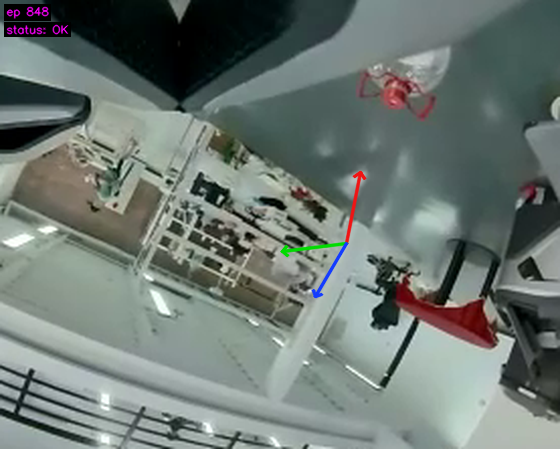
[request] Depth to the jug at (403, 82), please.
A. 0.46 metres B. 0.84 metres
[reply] B
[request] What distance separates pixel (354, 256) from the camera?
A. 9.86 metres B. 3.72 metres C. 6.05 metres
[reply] B
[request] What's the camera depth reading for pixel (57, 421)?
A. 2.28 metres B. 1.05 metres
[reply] A
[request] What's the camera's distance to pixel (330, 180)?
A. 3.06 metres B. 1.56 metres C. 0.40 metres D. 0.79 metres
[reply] A
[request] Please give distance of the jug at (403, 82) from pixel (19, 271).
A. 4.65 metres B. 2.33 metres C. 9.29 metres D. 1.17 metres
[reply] A
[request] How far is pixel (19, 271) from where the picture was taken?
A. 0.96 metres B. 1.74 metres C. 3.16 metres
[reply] C
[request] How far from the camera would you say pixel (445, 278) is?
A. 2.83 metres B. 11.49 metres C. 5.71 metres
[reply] A
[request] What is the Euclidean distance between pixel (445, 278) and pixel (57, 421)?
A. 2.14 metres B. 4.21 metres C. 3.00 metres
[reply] B
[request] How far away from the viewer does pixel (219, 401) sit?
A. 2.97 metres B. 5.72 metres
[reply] A
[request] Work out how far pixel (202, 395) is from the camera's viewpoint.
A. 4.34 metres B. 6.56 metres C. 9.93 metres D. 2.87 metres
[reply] D
